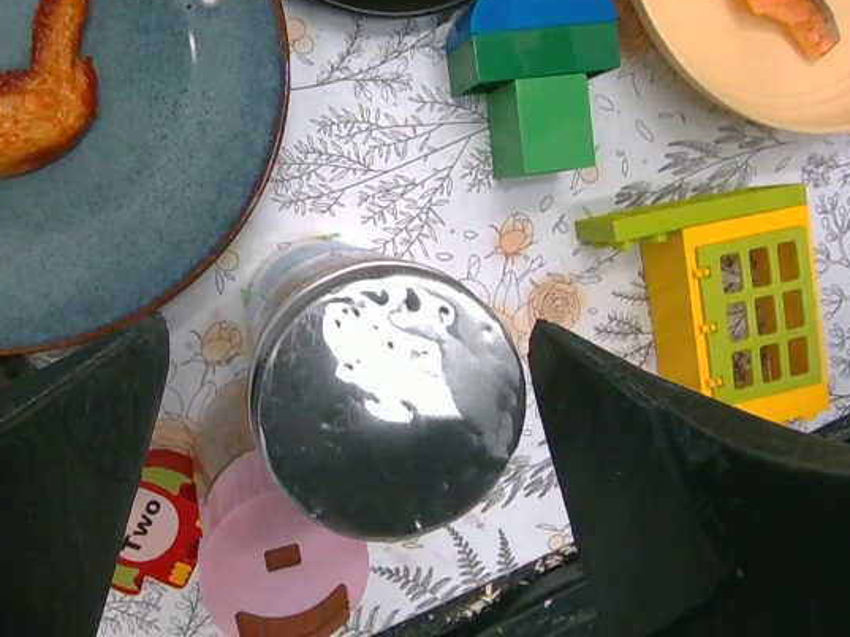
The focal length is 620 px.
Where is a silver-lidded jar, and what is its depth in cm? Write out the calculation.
Location: (387, 390)
Edge pixels: (387, 259), (387, 539)
Span in pixels = 539 - 259 = 280 px
Actual span ≈ 5.7 cm
Depth = focal length * actual span / span in pixels = 620 * 5.7 / 280 = 12.6 cm
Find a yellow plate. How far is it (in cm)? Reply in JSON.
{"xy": [735, 54], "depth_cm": 29.3}
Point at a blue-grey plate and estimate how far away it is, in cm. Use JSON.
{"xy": [48, 257], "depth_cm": 23.9}
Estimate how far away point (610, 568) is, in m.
0.102
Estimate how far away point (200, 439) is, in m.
0.253
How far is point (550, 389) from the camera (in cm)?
13.4
